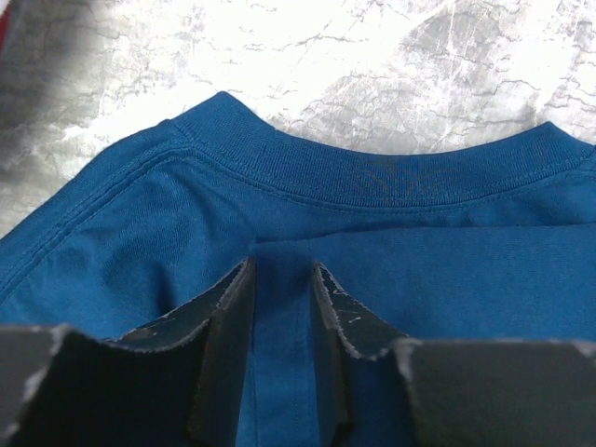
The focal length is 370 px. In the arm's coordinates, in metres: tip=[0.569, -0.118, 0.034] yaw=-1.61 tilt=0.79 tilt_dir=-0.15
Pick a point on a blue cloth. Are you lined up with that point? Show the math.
Blue cloth: at (467, 244)
Where the gripper would land if lowered vertically: (281, 267)
Gap right in the picture ≈ 0.079 m
Gap up in the picture ≈ 0.010 m
Picture right, in the arm's axes = (cos(yaw), sin(yaw)) = (cos(-1.61), sin(-1.61)) = (-0.039, -0.999)
Picture up, in the arm's axes = (-sin(yaw), cos(yaw)) = (0.999, -0.039)
Move = gap right × picture right + gap up × picture up = 0.079 × (-0.039, -0.999) + 0.010 × (0.999, -0.039) = (0.007, -0.079) m
Goal = tip + move = (0.569, -0.118) + (0.007, -0.079) = (0.576, -0.197) m
Distance to move = √(0.007² + (-0.079)²) = 0.079 m
Lined up (within 0.02 m)? 0.079 ≥ 0.02, so no
